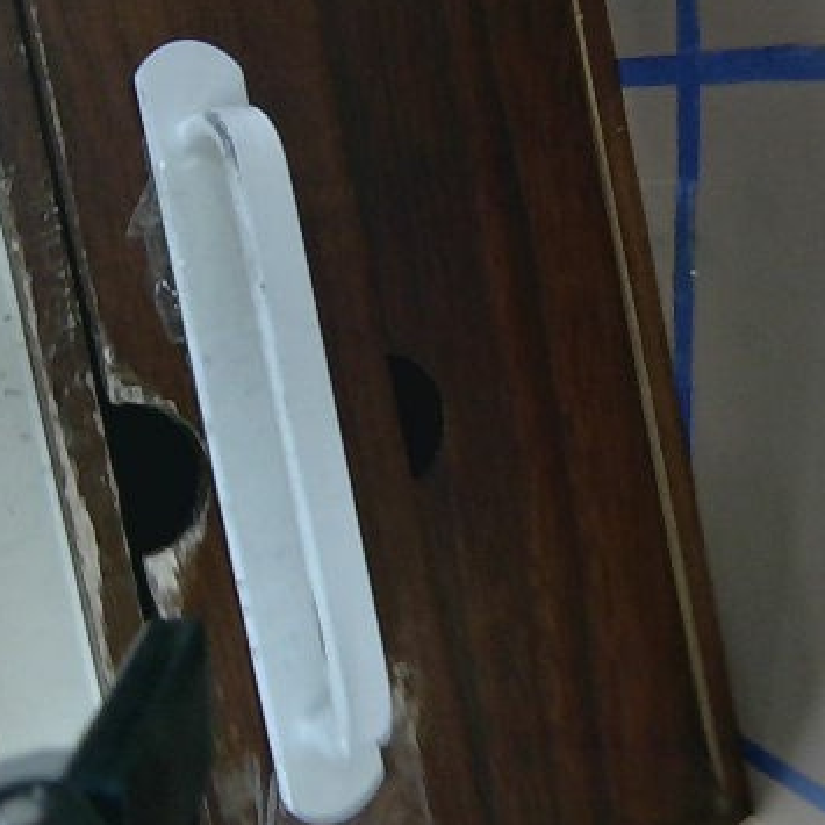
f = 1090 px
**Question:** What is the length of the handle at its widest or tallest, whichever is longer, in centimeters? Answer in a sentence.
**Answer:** The maximum extent of the handle is roughly 20.9 centimetres.

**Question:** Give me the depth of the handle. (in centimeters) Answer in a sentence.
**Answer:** The estimated depth of the handle from the camera is 27.2 centimetres.

